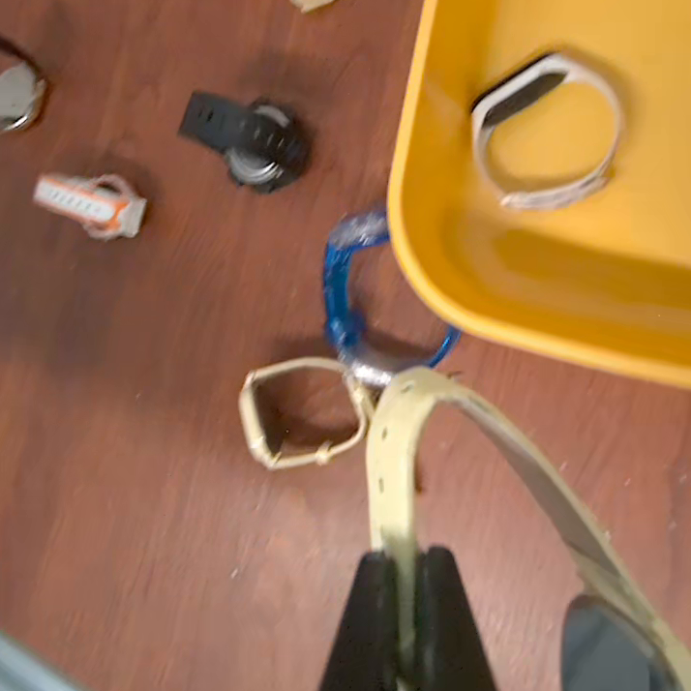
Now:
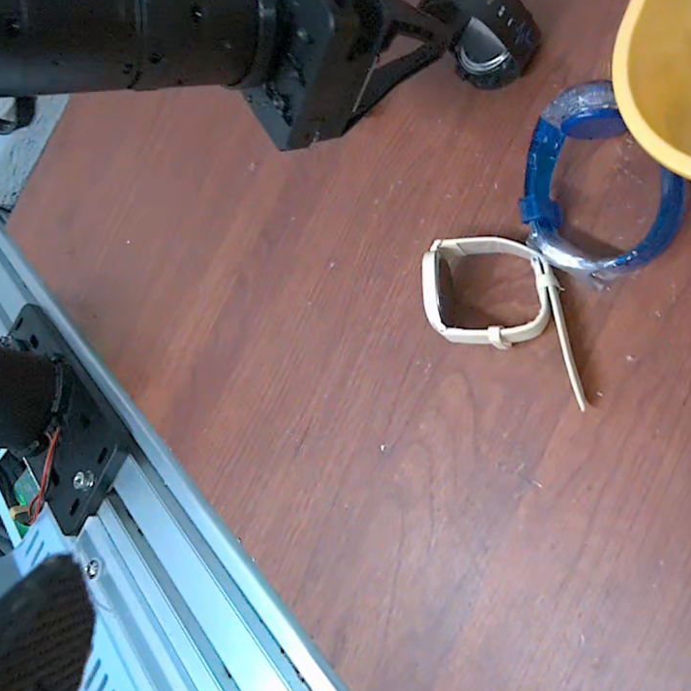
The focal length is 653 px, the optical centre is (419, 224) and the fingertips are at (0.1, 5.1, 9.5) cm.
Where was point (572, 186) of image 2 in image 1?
[365, 289]
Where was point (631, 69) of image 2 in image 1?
[404, 215]
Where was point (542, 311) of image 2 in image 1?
[361, 424]
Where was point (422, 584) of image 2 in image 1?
[300, 688]
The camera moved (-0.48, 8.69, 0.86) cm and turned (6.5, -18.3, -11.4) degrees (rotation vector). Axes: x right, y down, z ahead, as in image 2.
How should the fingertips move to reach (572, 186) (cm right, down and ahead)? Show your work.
In image 1: (365, 289)
Lens distortion: small
With the camera's turn undone = (365, 289) rotated by (-6.5, 18.3, 11.4) degrees = (556, 376)
Disparity in y = 376 - 186 = 190 px
Pixels from centre = 376 - 224 = 152 px
Depth = (focal length × move down - pixels from centre × move ahead) / disparity = (653 × 8.69 - 152 × 0.86) / 190 = (5674.57 - 130.72) / 190 = 5543.85 / 190 = 29.2 cm
Right of the camera = (x - centre x) × depth / focal length = (572 - 419) × 29.2 / 653 = 6.8 cm
Down from the camera = (y - centre y) × depth / focal length = (186 - 224) × 29.2 / 653 = -1.7 cm
From the fingertips = (right, down, depth) - fingertips = (6.8, -1.7, 29.2) - (0.1, 5.1, 9.5) = (6.7, -6.8, 19.7) cm
Is that point where the fingertips would close? no
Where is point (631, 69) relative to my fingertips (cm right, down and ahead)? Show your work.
In image 1: (404, 215)
Lens distortion: small
With the camera's turn undone = (404, 215) rotated by (-6.5, 18.3, 11.4) degrees = (612, 309)
Disparity in y = 309 - 69 = 240 px
Pixels from centre = 309 - 224 = 85 px
Depth = (focal length × move down - pixels from centre × move ahead) / disparity = (653 × 8.69 - 85 × 0.86) / 240 = (5674.57 - 73.1) / 240 = 5601.47 / 240 = 23.3 cm
Right of the camera ≈ 7.6 cm
Down from the camera ≈ -5.2 cm
From the fingertips = (right, down, depth) - fingertips = (7.6, -5.2, 23.3) - (0.1, 5.1, 9.5) = (7.5, -10.3, 13.8) cm
Is that point where the fingertips would close? no
